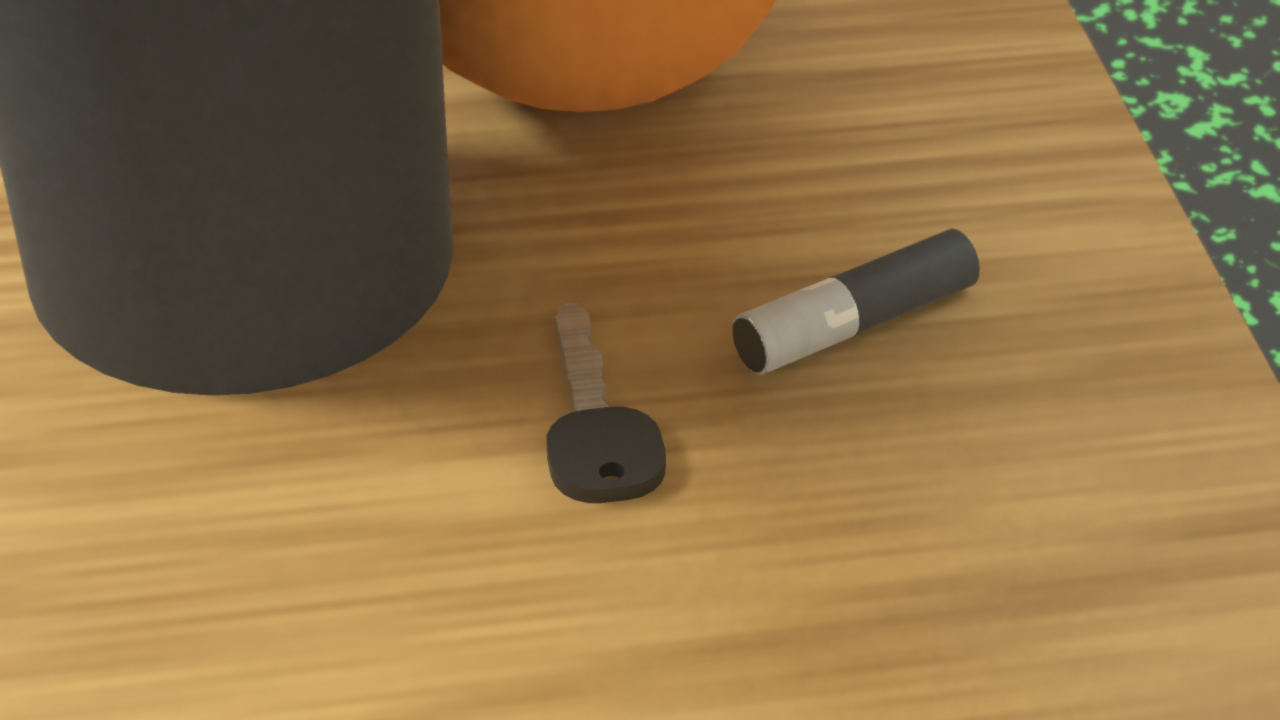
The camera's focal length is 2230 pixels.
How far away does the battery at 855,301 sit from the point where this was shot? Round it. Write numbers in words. Thirty-seven centimetres
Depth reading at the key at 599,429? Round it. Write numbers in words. Thirty-five centimetres
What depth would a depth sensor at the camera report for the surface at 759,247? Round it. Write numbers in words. Thirty-nine centimetres
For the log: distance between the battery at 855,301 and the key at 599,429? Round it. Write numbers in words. Five centimetres
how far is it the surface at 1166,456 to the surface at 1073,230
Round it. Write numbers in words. Six centimetres
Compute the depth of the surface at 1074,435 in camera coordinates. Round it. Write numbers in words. Thirty-six centimetres
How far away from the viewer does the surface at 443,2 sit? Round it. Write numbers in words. Thirty-eight centimetres
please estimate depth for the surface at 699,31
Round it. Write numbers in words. Thirty-nine centimetres
